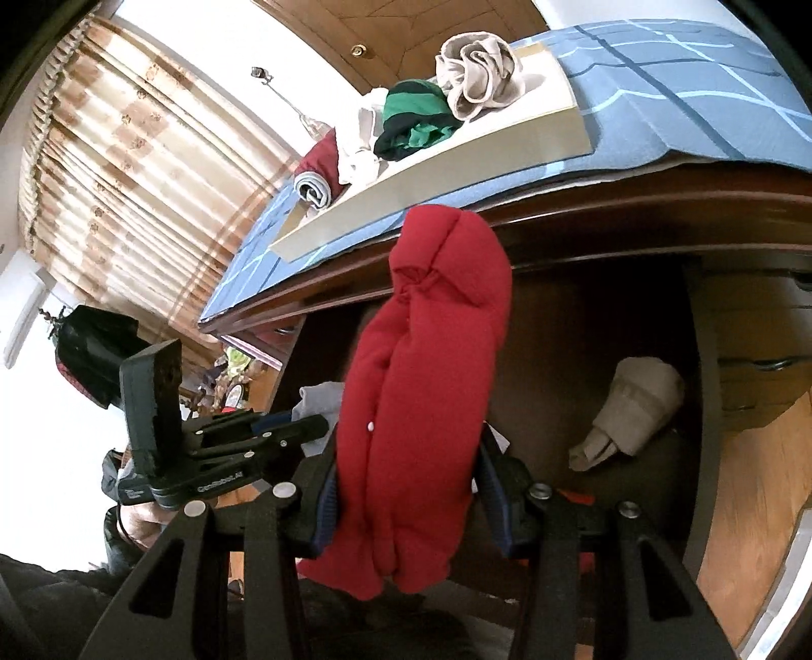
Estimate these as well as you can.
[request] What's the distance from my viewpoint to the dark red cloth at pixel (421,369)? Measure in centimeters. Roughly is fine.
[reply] Looks like 10 centimetres.
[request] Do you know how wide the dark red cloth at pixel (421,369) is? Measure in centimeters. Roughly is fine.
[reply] Something like 5 centimetres.
